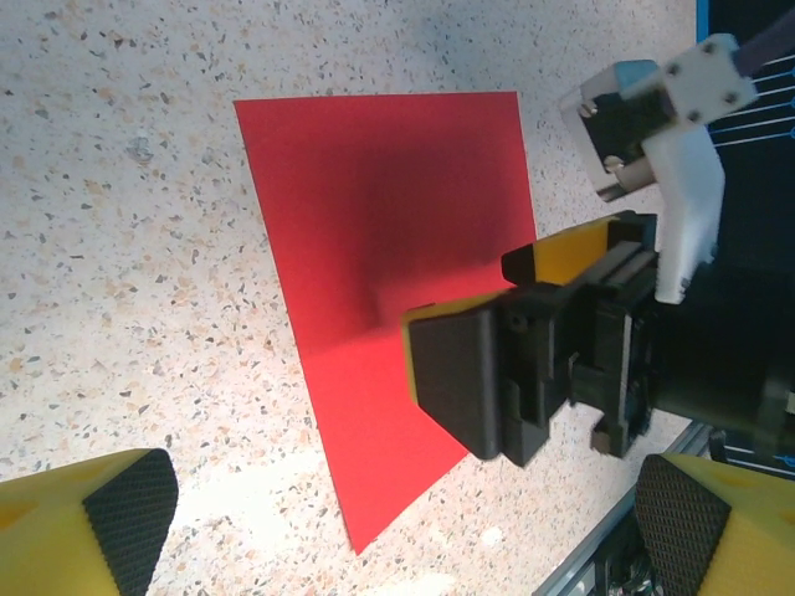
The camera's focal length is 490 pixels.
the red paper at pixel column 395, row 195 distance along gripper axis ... 6.3 inches
